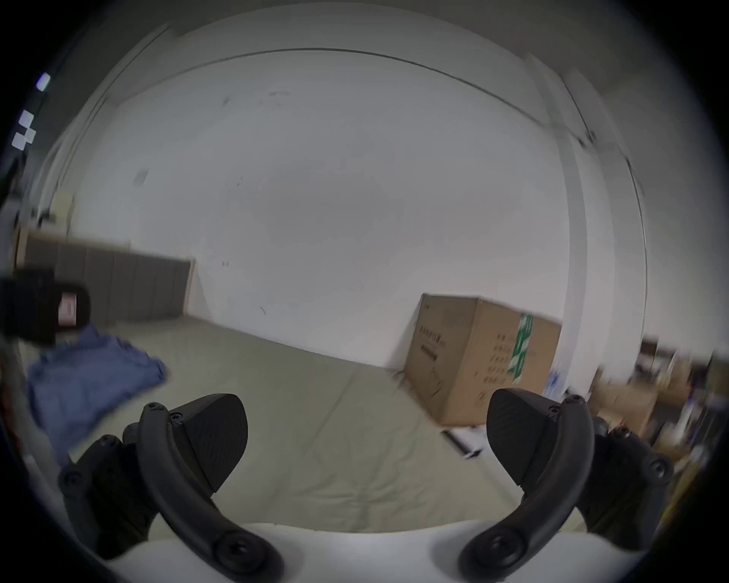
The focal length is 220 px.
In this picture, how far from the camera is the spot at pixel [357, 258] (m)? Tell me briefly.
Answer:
Looks like 1.24 m.
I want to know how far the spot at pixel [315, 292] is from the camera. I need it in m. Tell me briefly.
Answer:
1.22 m, roughly.
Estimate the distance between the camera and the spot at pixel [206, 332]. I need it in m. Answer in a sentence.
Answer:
It's 0.95 m away.
